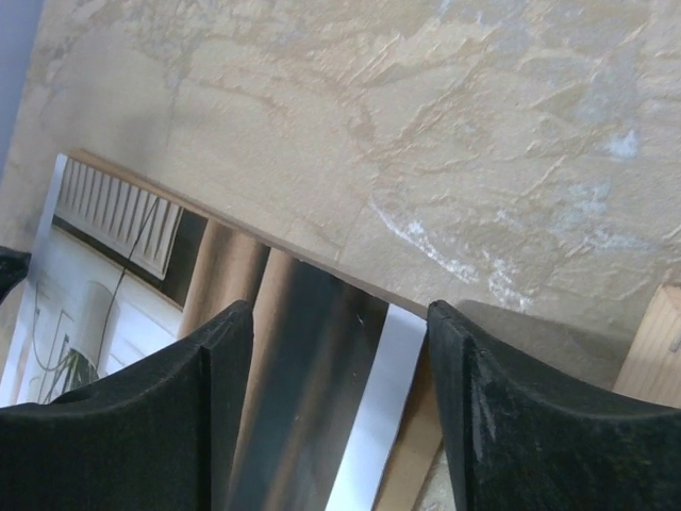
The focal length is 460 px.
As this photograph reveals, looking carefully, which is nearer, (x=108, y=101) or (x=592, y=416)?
(x=592, y=416)

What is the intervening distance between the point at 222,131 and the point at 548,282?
0.552ft

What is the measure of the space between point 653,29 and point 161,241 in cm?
22.8

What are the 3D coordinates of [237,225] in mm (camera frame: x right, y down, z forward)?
(-48, -14, 218)

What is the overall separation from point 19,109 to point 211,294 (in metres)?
0.297

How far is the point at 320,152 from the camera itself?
19.4 centimetres

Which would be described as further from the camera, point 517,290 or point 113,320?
point 113,320

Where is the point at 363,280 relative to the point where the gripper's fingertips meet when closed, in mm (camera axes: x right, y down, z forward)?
(9, -8, 25)

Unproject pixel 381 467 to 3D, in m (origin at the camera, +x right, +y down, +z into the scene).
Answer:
(0.014, 0.075, 0.161)

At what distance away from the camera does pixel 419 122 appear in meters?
0.169

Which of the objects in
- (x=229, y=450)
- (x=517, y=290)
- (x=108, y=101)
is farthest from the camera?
(x=108, y=101)

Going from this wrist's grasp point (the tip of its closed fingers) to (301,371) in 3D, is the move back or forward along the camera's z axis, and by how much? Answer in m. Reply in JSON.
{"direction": "forward", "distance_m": 0.037}

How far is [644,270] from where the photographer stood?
0.124 meters

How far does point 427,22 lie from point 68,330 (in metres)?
0.278

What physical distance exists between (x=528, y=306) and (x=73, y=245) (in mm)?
288

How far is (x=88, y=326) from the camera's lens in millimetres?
284

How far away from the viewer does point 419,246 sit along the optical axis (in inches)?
6.43

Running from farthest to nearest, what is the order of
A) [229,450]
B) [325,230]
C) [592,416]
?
[325,230] > [229,450] > [592,416]

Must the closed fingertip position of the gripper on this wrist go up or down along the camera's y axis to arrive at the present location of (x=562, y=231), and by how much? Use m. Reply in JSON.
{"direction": "up", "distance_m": 0.025}

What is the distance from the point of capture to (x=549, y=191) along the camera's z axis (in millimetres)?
140

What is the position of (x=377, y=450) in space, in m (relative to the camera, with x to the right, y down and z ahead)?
(0.013, 0.070, 0.163)

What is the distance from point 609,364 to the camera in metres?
0.126

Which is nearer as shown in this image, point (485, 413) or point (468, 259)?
point (485, 413)

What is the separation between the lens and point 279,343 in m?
0.194

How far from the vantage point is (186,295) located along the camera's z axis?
23.3cm

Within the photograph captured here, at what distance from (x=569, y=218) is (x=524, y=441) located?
88 mm

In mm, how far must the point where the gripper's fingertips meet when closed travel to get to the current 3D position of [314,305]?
38
